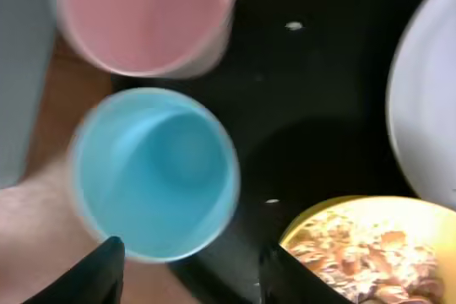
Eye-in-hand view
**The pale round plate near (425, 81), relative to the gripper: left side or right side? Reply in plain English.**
In this image, the pale round plate near (425, 81) sits on the gripper's right.

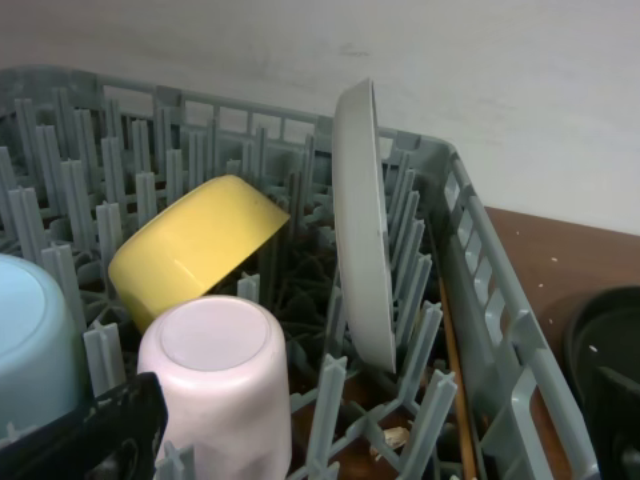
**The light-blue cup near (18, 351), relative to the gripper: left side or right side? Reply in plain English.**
In this image, the light-blue cup near (18, 351) sits on the gripper's left.

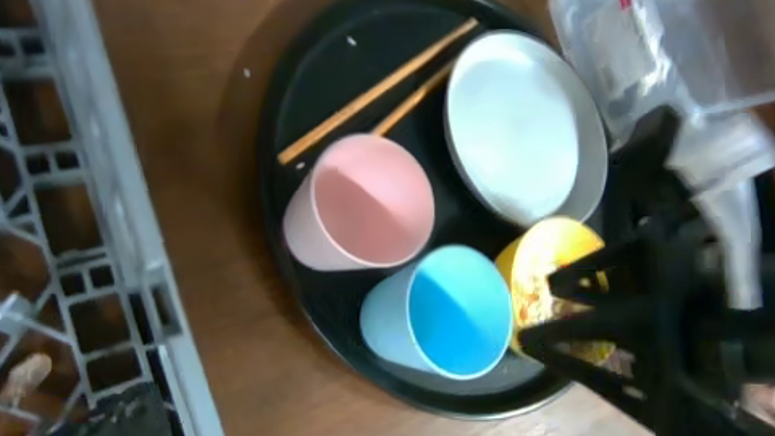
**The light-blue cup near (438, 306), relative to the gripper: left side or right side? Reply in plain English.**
In this image, the light-blue cup near (438, 306) sits on the gripper's right.

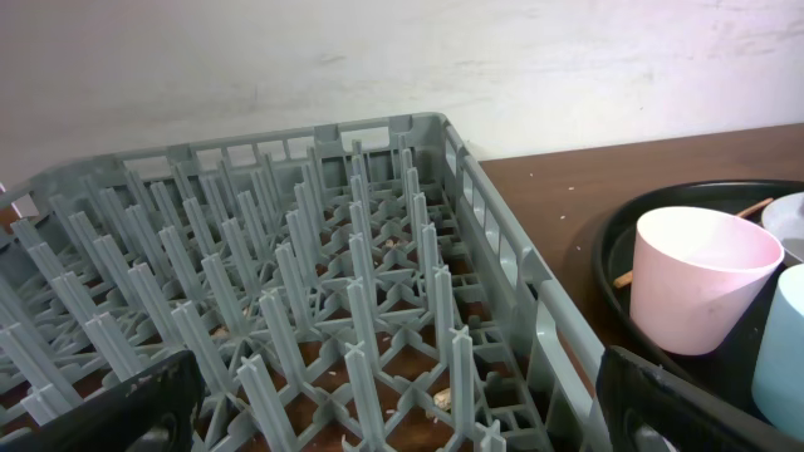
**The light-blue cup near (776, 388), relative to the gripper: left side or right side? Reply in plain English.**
In this image, the light-blue cup near (776, 388) sits on the gripper's right.

